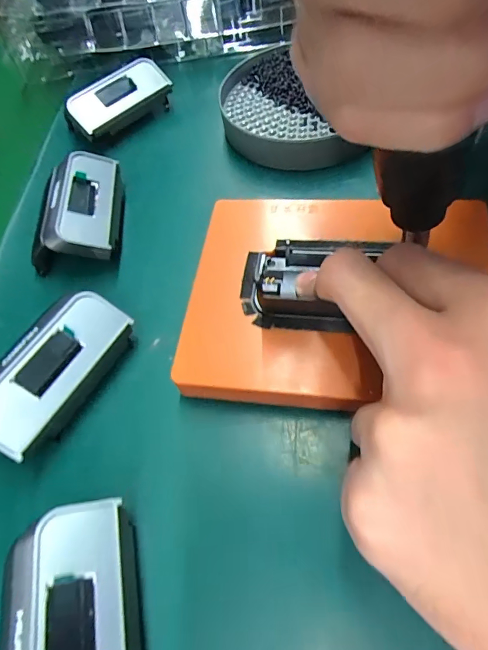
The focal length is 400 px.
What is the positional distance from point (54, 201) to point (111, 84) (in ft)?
0.39

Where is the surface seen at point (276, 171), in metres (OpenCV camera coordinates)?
(0.021, -0.099, 0.259)

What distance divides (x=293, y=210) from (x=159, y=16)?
0.23 meters

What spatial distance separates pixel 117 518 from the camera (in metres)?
0.15

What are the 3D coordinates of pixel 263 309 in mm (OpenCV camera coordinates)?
(9, -7, 184)

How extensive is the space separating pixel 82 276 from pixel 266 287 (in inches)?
4.47

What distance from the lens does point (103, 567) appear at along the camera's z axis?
0.14 metres

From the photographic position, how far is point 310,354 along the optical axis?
17.0 centimetres

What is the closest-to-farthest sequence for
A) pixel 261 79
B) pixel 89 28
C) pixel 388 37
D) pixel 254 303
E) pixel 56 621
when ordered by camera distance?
1. pixel 388 37
2. pixel 56 621
3. pixel 254 303
4. pixel 261 79
5. pixel 89 28

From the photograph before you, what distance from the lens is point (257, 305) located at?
18.6 cm

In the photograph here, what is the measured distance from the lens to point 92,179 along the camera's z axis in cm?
24.2

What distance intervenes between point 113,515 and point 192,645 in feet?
0.17

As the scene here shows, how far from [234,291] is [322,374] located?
0.06 meters

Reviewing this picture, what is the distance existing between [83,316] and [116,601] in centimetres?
11.4

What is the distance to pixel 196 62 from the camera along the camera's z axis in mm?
340

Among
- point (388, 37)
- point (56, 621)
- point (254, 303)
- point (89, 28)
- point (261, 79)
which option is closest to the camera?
point (388, 37)

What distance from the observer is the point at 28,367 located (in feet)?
0.57

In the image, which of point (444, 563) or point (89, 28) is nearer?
point (444, 563)

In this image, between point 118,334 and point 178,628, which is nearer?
point 178,628

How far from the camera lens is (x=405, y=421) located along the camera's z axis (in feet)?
0.33

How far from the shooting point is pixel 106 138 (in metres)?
0.29

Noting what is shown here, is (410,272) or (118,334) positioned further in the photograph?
(118,334)

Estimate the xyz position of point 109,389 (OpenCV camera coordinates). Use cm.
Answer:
(-6.5, 3.1, 19.5)
